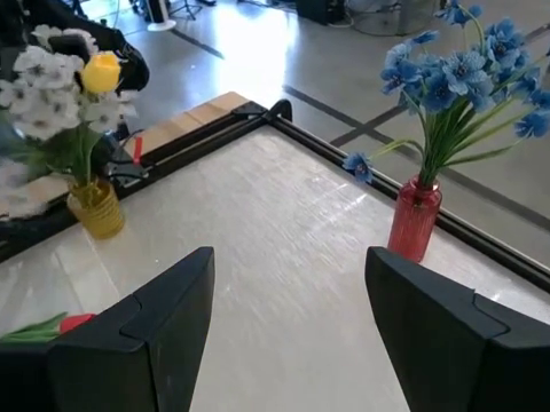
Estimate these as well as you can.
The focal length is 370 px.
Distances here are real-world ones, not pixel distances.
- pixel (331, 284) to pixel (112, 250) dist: 35cm
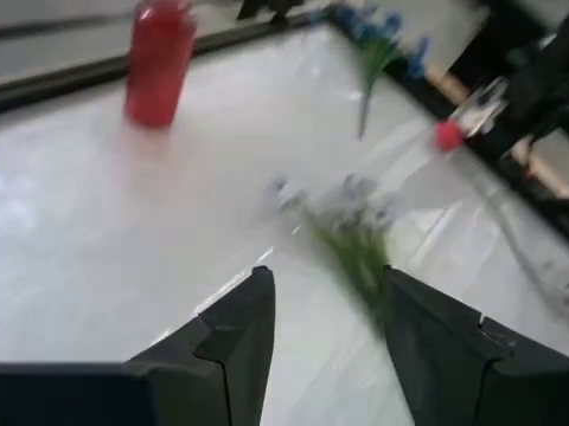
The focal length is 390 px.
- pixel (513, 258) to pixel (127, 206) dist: 51cm
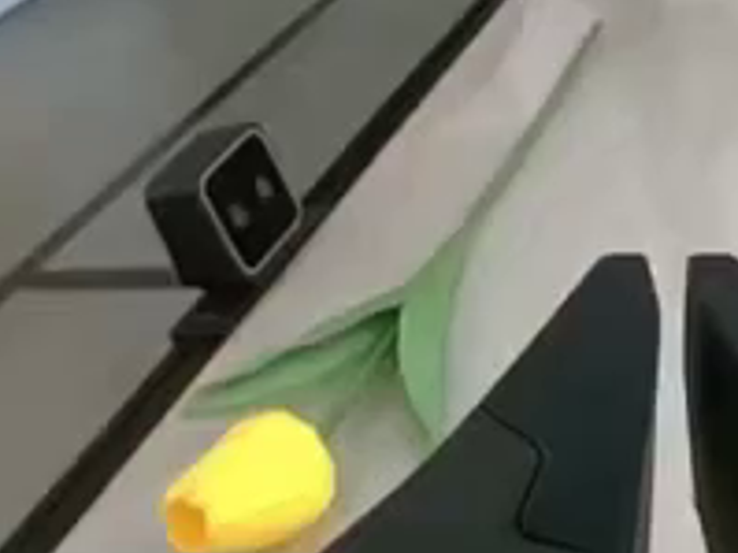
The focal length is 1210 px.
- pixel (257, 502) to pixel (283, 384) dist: 5cm
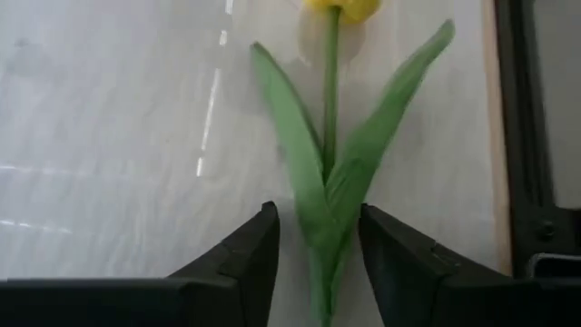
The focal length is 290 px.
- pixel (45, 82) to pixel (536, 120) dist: 19cm
